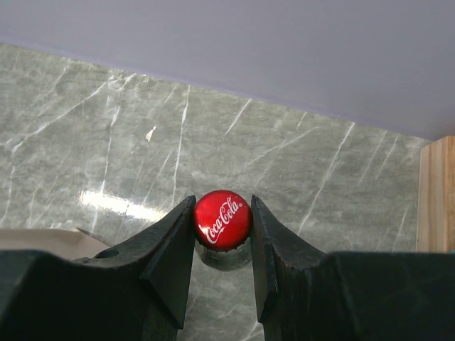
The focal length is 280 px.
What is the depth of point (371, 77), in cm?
30.7
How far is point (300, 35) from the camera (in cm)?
27.9
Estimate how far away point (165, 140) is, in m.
0.392
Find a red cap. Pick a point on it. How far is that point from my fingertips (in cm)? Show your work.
Where the fingertips would meet: pixel (222, 203), depth ≈ 14.9 cm
Red cap: pixel (222, 211), depth ≈ 12.4 cm
Ahead = object depth − fingertip depth = 12.4 − 14.9 = -2.5 cm
Right of the fingertips ≈ 0.1 cm
Down from the fingertips ≈ 0.0 cm
Total distance = √(ahead² + right² + down²) = √((-2.5)² + 0.1² + 0.0²) = 2.5 cm
